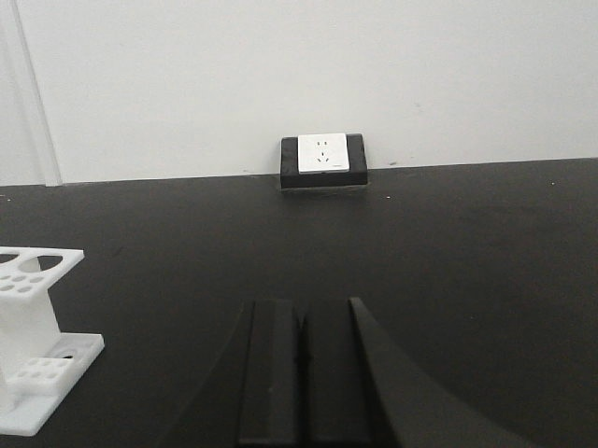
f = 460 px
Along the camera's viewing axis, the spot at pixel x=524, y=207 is 0.620 m out.
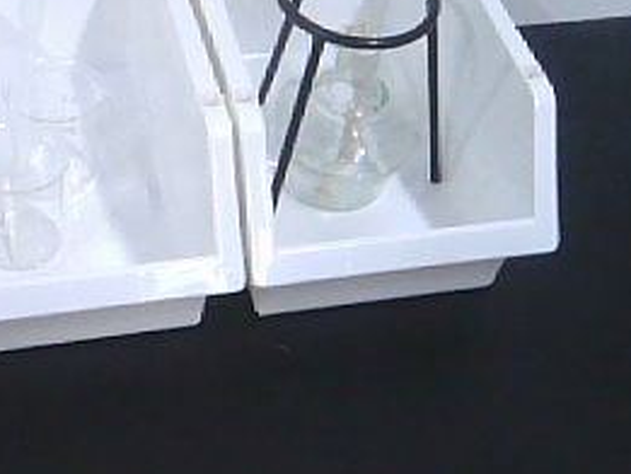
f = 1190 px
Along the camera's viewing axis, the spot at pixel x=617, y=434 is 0.581 m out.
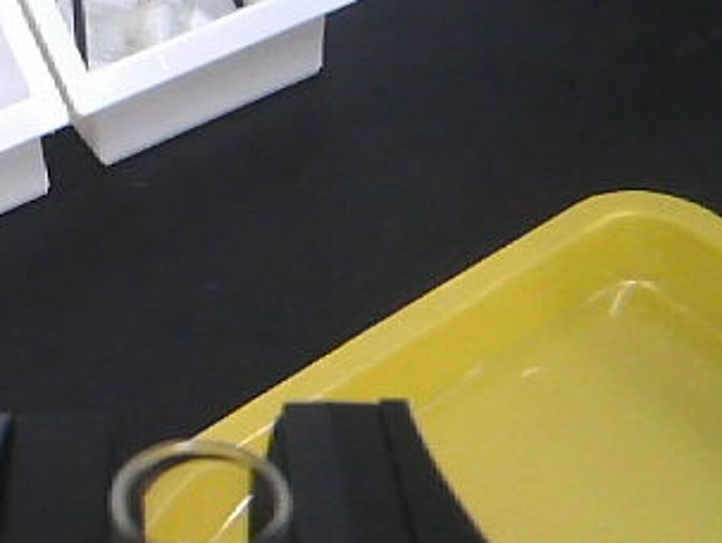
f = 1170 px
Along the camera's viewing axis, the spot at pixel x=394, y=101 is 0.596 m out.
